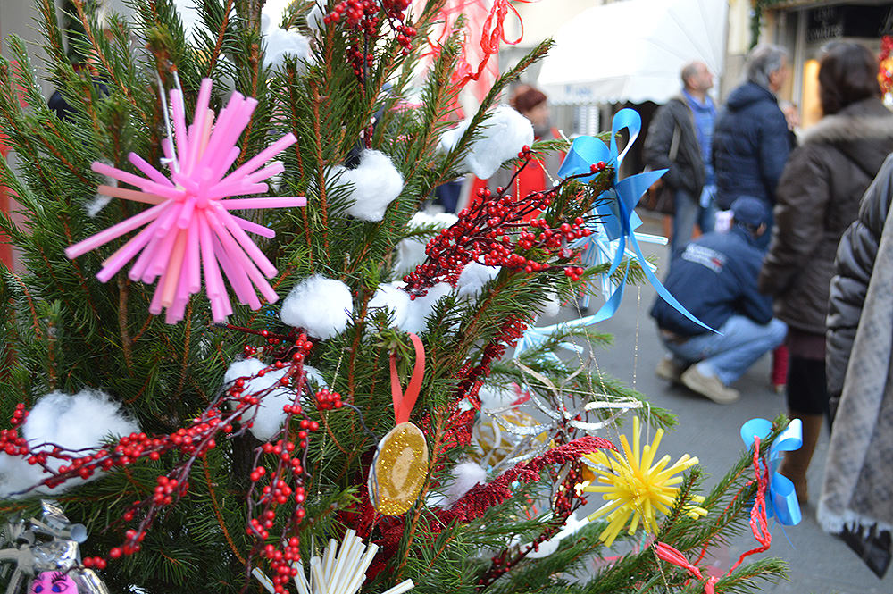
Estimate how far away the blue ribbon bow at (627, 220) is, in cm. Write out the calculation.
Endpoints: (632, 110), (693, 323)
True size ≈ 23.9 cm
Size in pixels = √((693 - 632)² + (323 - 110)²) = 222 px
Focal length ≈ 760 px
Distance from the camera = focal length × true size / size in pixels = 760 × 23.9 / 222 = 81.8 cm
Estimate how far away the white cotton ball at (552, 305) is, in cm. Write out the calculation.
Endpoints: (551, 292), (551, 317)
True size ≈ 3.2 cm
Size in pixels = 317 - 292 = 25 px
Distance from the camera = focal length × true size / size in pixels = 760 × 3.2 / 25 = 97.3 cm
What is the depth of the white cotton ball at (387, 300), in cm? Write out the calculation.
Endpoints: (374, 293), (406, 319)
True size ≈ 4.4 cm
Size in pixels = √((406 - 374)² + (319 - 293)²) = 41 px
Distance from the camera = focal length × true size / size in pixels = 760 × 4.4 / 41 = 81.6 cm
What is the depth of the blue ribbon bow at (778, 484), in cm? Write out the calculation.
Endpoints: (794, 419), (792, 525)
True size ≈ 12.8 cm
Size in pixels = √((794 - 792)² + (525 - 419)²) = 106 px
Distance from the camera = focal length × true size / size in pixels = 760 × 12.8 / 106 = 91.8 cm
